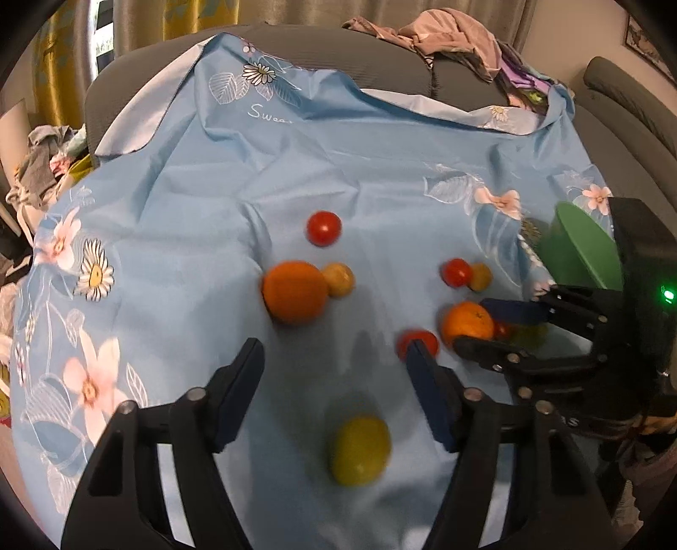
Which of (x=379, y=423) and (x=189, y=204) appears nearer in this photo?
(x=379, y=423)

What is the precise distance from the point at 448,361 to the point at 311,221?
0.530 feet

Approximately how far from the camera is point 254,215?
208 mm

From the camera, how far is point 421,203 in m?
0.27

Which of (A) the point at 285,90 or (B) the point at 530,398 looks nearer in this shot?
(B) the point at 530,398

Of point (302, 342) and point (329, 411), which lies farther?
point (302, 342)

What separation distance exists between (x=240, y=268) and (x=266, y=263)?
0.04 metres

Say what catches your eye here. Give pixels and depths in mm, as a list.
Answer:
- small yellow fruit (338, 279): 189 mm
- yellow-green fruit (360, 450): 113 mm
- large orange (295, 291): 161 mm
- blue floral cloth (338, 169): 269 mm
- red tomato (323, 228): 217 mm

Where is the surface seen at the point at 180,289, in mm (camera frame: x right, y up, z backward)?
(-121, -10, -170)

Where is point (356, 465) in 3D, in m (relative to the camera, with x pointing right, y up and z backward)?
(0.009, -0.097, -0.107)

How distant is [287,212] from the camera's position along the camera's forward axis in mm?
227

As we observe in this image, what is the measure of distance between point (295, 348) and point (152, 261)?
0.448 ft

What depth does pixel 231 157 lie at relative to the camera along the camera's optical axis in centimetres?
29.6

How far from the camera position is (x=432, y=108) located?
458 millimetres

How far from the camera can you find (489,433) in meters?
0.05

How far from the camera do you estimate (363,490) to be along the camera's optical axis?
0.12 metres

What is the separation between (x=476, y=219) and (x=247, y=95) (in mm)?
418

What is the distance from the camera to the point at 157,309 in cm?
16.5
